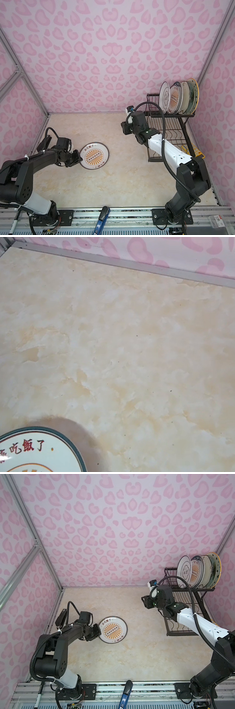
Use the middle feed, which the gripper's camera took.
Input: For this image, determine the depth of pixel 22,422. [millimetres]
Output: Maybe 412 millimetres.
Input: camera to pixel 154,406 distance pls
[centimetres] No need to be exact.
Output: I'd estimate 34 centimetres.
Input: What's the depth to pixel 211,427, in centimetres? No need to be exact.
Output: Approximately 30 centimetres.
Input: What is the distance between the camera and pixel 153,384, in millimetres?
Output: Close to 359 millimetres.
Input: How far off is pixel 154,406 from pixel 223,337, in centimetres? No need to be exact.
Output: About 14 centimetres apart.
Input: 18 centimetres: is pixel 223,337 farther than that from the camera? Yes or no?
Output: Yes.
